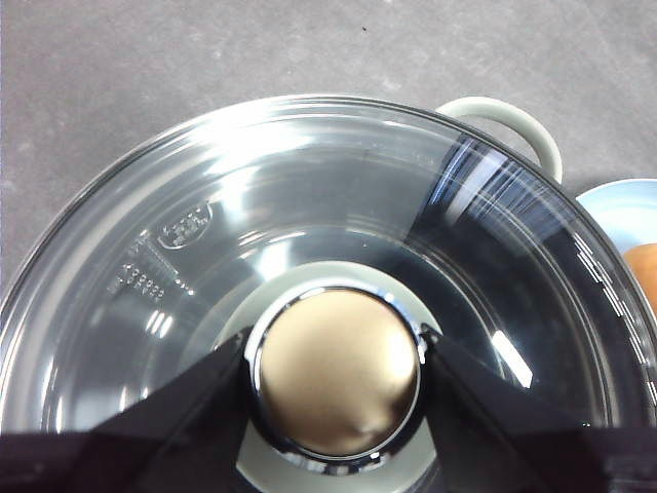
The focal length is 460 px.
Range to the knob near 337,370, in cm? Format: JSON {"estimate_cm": 10.5}
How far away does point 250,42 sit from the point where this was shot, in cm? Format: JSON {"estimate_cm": 38.7}
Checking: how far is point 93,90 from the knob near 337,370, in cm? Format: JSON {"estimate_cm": 35.4}
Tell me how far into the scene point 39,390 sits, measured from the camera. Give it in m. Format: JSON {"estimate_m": 0.166}
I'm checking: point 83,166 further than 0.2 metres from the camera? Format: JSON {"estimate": true}
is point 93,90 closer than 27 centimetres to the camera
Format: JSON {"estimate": false}
